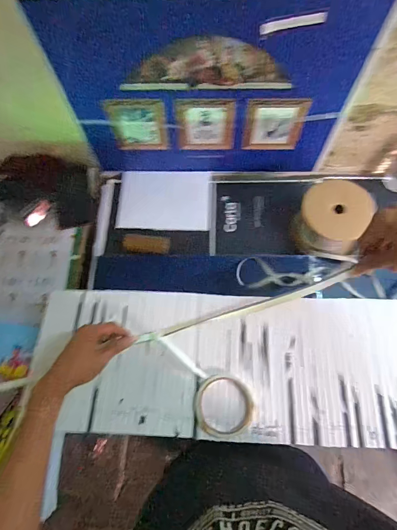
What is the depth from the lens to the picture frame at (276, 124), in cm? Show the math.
Opposite edges: (242, 147), (310, 100)
Real span across the line of sight ≈ 18.4 cm
Apparent span = √((310 − 242)² + (147 − 100)²) = 83 px
Focal length ≈ 320 px
Distance = focal length × real span ÷ apparent span = 320 × 18.4 ÷ 83 = 70.9 cm
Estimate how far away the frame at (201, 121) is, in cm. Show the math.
Opposite edges: (175, 118), (235, 118)
Real span across the line of sight ≈ 13.5 cm
Apparent span = 235 − 175 = 60 px
Distance = focal length × real span ÷ apparent span = 320 × 13.5 ÷ 60 = 72.0 cm
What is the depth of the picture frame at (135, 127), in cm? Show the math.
Opposite edges: (106, 116), (165, 116)
Real span across the line of sight ≈ 13.6 cm
Apparent span = 165 − 106 = 59 px
Distance = focal length × real span ÷ apparent span = 320 × 13.6 ÷ 59 = 73.8 cm
